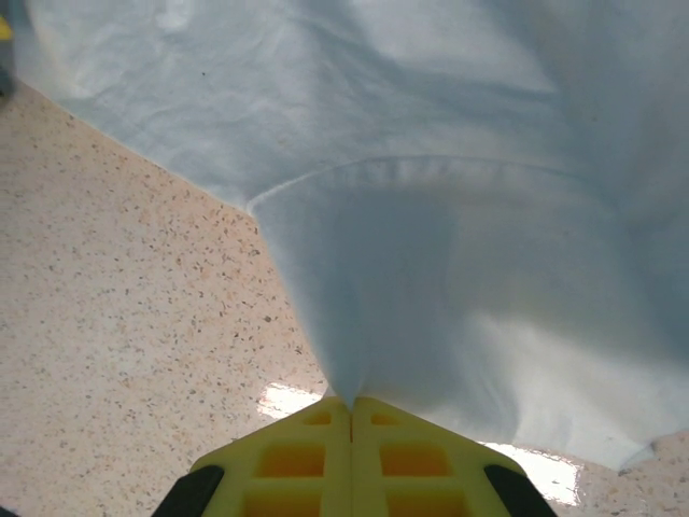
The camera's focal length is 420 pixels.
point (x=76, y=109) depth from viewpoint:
270 mm
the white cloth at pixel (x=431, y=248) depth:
183 mm
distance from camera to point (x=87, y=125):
271 mm
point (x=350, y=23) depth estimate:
191 mm
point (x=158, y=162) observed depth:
246 mm
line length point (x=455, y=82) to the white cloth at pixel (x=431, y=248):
71 mm
